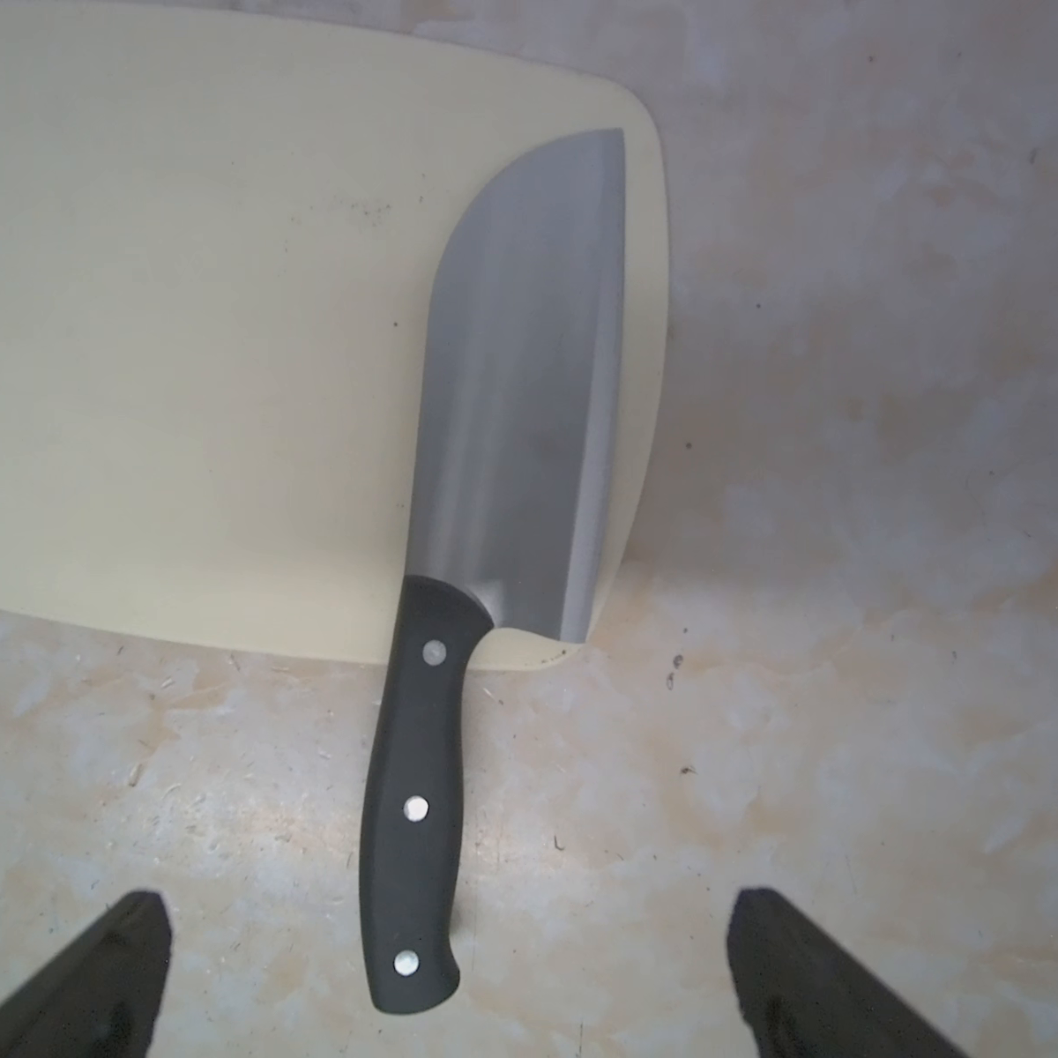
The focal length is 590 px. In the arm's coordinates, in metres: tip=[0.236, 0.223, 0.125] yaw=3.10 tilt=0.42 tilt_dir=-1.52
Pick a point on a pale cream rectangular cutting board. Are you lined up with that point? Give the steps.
Pale cream rectangular cutting board: at (159, 366)
Where the gripper would land: (465, 693)
Gap right in the picture ≈ -0.103 m
Gap up in the picture ≈ 0.101 m
Picture right, in the arm's axes = (cos(yaw), sin(yaw)) = (cos(3.10), sin(3.10)) = (-0.999, 0.042)
Picture up, in the arm's axes = (-sin(yaw), cos(yaw)) = (-0.042, -0.999)
Move = gap right × picture right + gap up × picture up = -0.103 × (-0.999, 0.042) + 0.101 × (-0.042, -0.999) = (0.099, -0.105) m
Goal = tip + move = (0.236, 0.223) + (0.099, -0.105) = (0.335, 0.118) m
Length of the move = √(0.099² + (-0.105)²) = 0.144 m
Lined up (within 0.02 m)? 0.144 ≥ 0.02, so no
